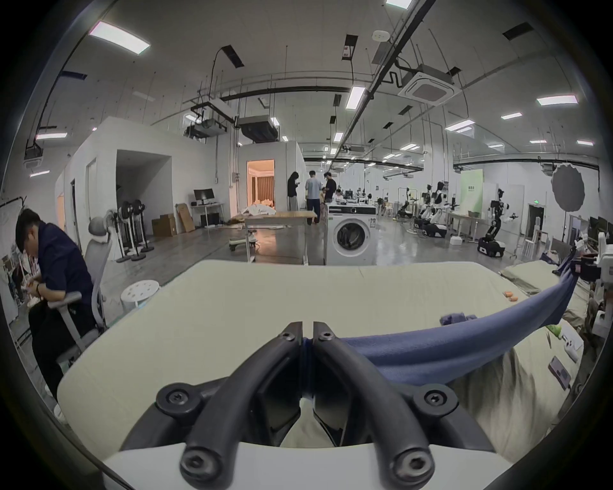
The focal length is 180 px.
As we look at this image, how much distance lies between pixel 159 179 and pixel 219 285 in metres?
5.580

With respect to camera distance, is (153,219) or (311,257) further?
(153,219)

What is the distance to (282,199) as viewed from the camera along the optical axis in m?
6.771

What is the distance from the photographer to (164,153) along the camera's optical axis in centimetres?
352.8

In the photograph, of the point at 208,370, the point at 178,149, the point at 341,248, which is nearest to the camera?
the point at 208,370

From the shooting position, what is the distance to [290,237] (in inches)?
161.67

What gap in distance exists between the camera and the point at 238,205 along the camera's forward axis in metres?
6.918

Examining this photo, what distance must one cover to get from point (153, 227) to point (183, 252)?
2668mm

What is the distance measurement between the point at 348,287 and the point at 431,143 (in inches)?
303.71

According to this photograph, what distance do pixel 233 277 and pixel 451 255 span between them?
12.471 feet

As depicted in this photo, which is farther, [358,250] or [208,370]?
[358,250]

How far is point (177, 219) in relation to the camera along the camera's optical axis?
14.532ft

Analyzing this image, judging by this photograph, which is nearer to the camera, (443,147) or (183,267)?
(183,267)

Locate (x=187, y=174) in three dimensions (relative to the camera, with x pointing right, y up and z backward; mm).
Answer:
(-3806, 2266, -4695)

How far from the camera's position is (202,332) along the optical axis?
46.4cm

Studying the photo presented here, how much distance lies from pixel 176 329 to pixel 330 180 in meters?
5.500

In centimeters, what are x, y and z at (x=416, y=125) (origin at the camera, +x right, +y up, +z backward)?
(493.9, 545.0, -602.2)

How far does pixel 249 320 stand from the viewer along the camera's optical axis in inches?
21.79

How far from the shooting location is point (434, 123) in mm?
4945

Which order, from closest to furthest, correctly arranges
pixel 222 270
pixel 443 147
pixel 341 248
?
pixel 222 270
pixel 341 248
pixel 443 147

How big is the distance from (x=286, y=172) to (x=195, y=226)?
12.622ft

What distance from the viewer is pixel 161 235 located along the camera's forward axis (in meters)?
4.242

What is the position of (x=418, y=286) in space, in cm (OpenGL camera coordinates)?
(54.1, -19.8, -75.7)
